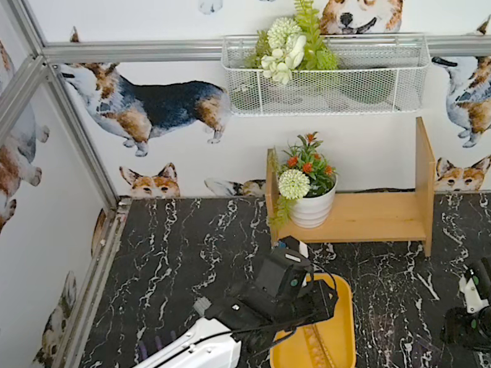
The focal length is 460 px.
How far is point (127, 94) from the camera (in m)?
1.036
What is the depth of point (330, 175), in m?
1.017
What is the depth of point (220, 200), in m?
1.253
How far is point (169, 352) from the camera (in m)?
0.523
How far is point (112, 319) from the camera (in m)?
1.012
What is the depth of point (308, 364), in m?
0.934
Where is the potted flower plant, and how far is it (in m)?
(306, 182), 0.954 m
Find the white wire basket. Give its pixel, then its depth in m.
(268, 74), 0.848 m
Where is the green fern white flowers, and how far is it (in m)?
(286, 46), 0.810 m
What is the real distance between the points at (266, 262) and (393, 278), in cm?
51.5
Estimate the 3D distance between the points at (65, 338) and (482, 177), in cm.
110.7
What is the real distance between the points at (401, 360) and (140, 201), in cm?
80.4
